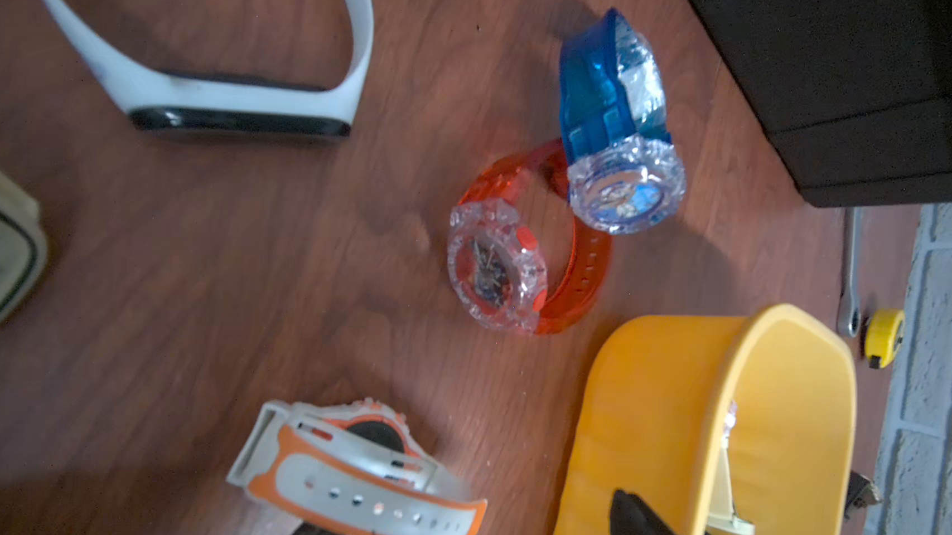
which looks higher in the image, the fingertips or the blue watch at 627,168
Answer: In the image, the blue watch at 627,168 appears higher than the fingertips.
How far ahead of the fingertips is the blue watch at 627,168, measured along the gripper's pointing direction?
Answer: 5.2 cm.
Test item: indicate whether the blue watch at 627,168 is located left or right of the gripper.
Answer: Should be right.
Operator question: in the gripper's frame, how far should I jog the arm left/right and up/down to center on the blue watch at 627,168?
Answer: The gripper should go 4.2 cm right and 6.8 cm up.
